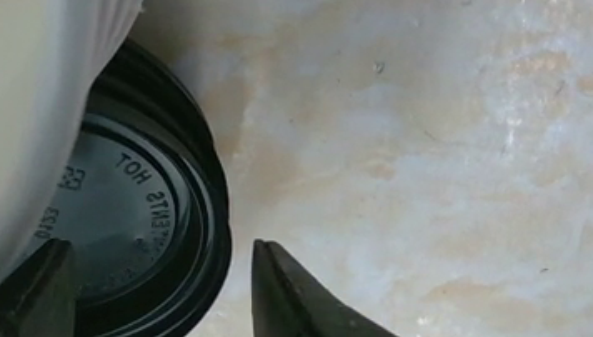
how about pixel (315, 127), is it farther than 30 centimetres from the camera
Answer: nope
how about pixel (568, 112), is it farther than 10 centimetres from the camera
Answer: yep
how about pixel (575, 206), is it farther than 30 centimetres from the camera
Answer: nope
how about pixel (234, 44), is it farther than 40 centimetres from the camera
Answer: nope
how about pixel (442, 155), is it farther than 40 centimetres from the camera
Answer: nope
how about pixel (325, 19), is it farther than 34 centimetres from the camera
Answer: nope
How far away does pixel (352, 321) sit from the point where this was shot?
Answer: around 10.8 centimetres
